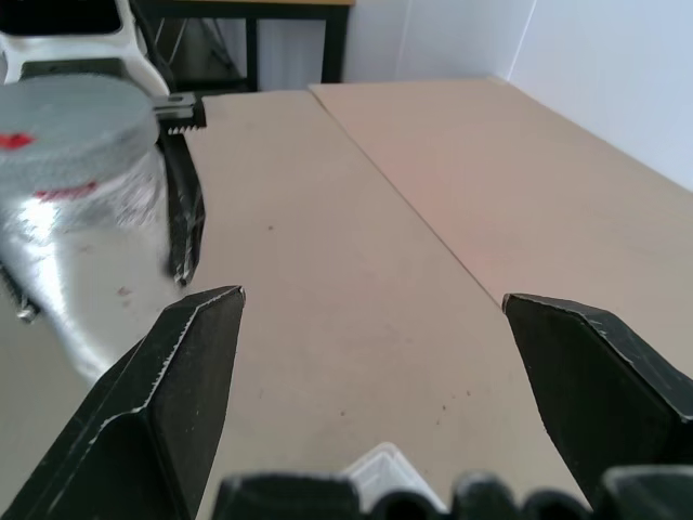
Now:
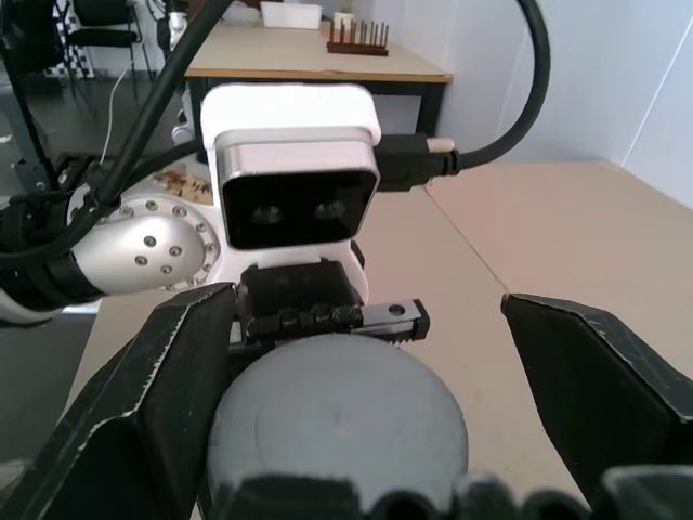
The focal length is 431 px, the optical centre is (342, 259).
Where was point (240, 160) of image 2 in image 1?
out of view
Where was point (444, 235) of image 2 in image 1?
[333, 140]
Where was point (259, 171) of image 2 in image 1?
out of view
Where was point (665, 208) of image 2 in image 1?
[537, 113]
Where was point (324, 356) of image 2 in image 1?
moved
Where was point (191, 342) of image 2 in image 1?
on the gripper
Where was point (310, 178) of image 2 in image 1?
out of view
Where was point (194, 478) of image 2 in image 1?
on the gripper
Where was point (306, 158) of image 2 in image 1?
out of view
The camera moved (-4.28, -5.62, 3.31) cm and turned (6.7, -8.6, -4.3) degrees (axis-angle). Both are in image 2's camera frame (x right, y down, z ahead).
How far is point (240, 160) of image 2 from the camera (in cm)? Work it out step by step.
In image 1: out of view, so can't triangulate
Depth ≈ 10.2 cm
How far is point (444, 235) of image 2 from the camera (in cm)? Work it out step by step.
In image 1: (333, 140)
Lens distortion: small
Corrected for the turn = (333, 140) rotated by (-6.7, 8.6, 4.3) degrees = (404, 194)
Parallax in y = 194 - 235 = -41 px
Pixels from centre = 194 - 259 = -65 px
Depth = (focal length · move down - pixels from centre · move ahead) / parallax = (431 · (-5.62) - (-65) · 3.31) / (-41) = (-2422.22 - (-215.15)) / (-41) = -2207.07 / (-41) = 53.8 cm
